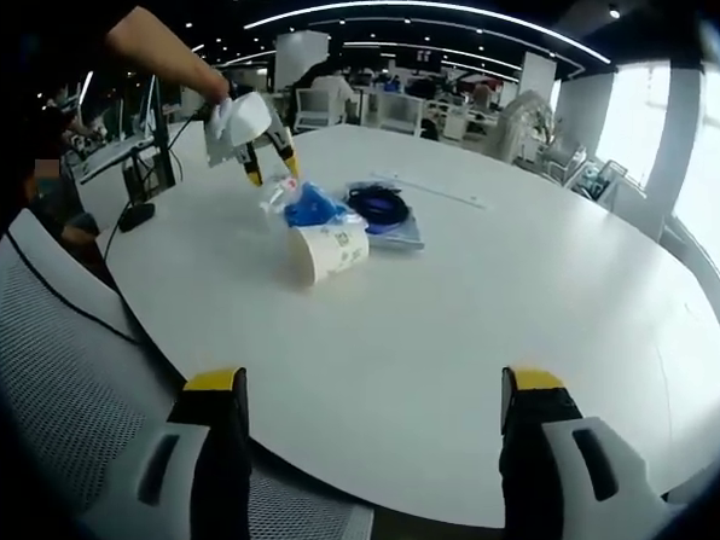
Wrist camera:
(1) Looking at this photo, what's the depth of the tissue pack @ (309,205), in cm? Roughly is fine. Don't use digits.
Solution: Forty-one centimetres
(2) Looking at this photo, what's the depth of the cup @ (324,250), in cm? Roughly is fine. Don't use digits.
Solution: Twenty-eight centimetres
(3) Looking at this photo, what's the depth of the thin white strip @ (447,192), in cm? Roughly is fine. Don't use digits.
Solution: Fifty-six centimetres
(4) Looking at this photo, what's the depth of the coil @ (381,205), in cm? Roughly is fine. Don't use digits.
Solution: Forty-four centimetres
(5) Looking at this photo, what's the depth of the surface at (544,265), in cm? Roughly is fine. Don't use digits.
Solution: Thirty-seven centimetres
